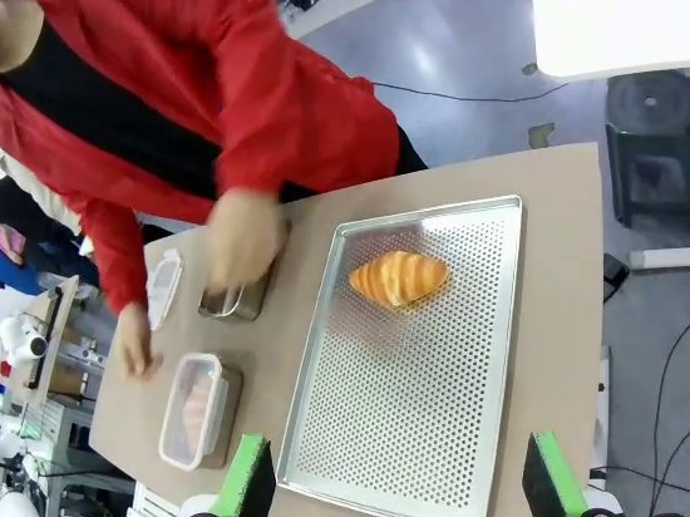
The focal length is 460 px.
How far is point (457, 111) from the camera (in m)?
1.996
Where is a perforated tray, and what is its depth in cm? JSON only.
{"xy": [394, 419], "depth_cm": 53.9}
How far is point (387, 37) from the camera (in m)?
2.606
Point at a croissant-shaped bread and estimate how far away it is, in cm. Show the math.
Position in the image: (397, 279)
Endpoints: (388, 252), (411, 301)
Size in the image = √((411 - 388)² + (301 - 252)²) = 54 px
Real size ≈ 6.9 cm
Depth = focal length × real size / size in the image = 460 × 6.9 / 54 = 58.8 cm
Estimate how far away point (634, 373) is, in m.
1.180
